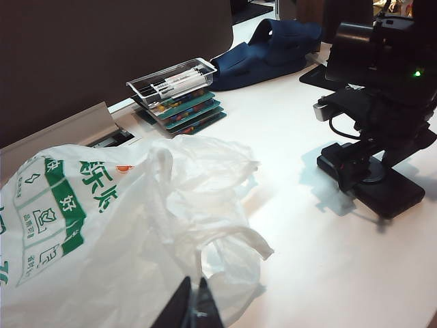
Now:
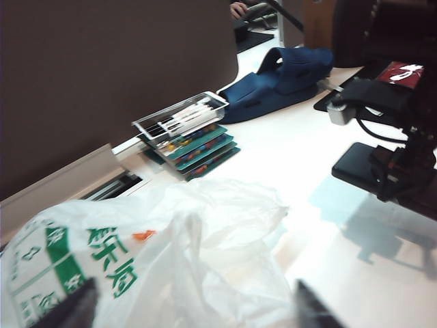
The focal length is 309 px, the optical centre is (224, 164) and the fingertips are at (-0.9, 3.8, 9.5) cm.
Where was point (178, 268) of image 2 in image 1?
[149, 188]
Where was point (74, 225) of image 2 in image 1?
[69, 159]
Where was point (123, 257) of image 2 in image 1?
[108, 183]
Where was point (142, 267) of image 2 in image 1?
[122, 191]
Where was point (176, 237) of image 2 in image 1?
[149, 165]
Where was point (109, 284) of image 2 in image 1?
[96, 204]
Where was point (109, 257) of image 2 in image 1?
[97, 182]
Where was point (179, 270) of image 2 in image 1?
[149, 189]
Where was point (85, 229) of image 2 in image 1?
[78, 161]
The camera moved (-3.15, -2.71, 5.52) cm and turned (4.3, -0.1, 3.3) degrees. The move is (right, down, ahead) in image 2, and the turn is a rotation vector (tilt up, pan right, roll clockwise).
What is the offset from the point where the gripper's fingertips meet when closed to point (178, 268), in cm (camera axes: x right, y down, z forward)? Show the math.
Match in image 1: (149, 188)
Lens distortion: small
Without the rotation = (149, 188) rotated by (-4.3, 0.1, -3.3) degrees = (151, 216)
Shift in y = 216 - 268 = -52 px
Pixels from centre = 216 - 164 = 52 px
Depth = (focal length * move down - pixels from centre * move ahead) / shift = (309 * (-2.71) - 52 * 5.52) / (-52) = (-837.39 - 287.04) / (-52) = -1124.43 / (-52) = 21.6 cm
Right of the camera = (x - centre x) * depth / focal length = (178 - 224) * 21.6 / 309 = -3.2 cm
Down from the camera = (y - centre y) * depth / focal length = (268 - 164) * 21.6 / 309 = 7.3 cm
From the fingertips = (right, down, depth) - fingertips = (-3.2, 7.3, 21.6) - (-0.9, 3.8, 9.5) = (-2.3, 3.5, 12.1) cm
Between the fingers? no
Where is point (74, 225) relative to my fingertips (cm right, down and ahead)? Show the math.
Match in image 1: (69, 159)
Lens distortion: small
Without the rotation = (69, 159) rotated by (-4.3, 0.1, -3.3) degrees = (70, 191)
Shift in y = 191 - 225 = -34 px
Pixels from centre = 191 - 164 = 27 px
Depth = (focal length * move down - pixels from centre * move ahead) / shift = (309 * (-2.71) - 27 * 5.52) / (-34) = (-837.39 - 149.04) / (-34) = -986.43 / (-34) = 29.0 cm
Right of the camera ≈ -13.9 cm
Down from the camera ≈ 5.6 cm
From the fingertips = (right, down, depth) - fingertips = (-13.9, 5.6, 29.0) - (-0.9, 3.8, 9.5) = (-13.0, 1.8, 19.5) cm
Between the fingers? no
